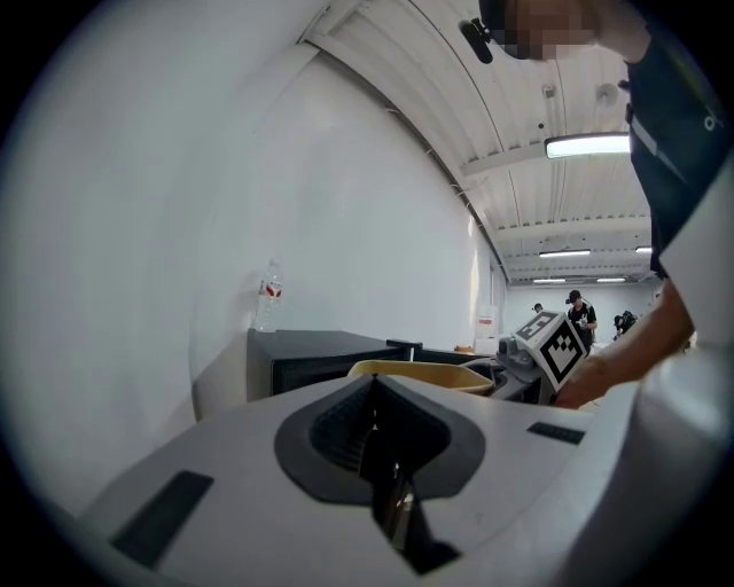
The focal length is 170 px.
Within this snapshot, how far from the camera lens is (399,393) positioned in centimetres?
8.4

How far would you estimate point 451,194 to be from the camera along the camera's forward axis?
1.79 metres

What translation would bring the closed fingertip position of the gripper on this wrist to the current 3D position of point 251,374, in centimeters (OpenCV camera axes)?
(-32.6, 16.9, 28.0)

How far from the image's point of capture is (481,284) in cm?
256.6

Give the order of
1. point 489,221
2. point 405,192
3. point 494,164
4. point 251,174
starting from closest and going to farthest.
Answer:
point 251,174 < point 405,192 < point 494,164 < point 489,221

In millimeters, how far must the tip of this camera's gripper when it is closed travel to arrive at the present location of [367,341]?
432

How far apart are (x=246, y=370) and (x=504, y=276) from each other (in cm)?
573.9

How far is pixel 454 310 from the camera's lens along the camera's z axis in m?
1.72

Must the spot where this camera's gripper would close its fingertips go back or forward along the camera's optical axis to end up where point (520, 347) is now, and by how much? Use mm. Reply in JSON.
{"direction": "forward", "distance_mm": 70}

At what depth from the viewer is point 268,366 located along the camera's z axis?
0.24 m

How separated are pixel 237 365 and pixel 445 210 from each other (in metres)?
2.01

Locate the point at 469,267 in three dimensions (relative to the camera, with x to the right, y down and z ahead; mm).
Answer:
(1338, -328, 2117)

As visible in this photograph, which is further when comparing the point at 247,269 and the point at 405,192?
the point at 405,192

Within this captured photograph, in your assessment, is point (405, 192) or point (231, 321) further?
point (405, 192)

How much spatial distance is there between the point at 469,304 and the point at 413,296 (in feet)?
4.50

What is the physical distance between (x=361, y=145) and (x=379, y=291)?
885 millimetres

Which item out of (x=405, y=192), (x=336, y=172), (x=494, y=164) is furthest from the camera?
(x=494, y=164)

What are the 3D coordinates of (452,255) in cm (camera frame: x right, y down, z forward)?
(86.6, -38.8, 168.8)

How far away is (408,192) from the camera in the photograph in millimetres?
1158

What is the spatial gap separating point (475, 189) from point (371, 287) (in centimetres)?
224.5

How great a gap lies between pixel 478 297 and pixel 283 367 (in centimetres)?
287.0

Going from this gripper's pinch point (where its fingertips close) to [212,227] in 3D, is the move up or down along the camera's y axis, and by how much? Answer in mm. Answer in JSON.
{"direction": "up", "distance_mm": 256}

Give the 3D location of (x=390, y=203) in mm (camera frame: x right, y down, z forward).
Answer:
(131, -556, 1009)

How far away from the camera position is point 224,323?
448 millimetres

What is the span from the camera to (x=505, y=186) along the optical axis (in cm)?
176.0

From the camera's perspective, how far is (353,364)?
0.35 m

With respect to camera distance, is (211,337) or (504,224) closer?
(211,337)
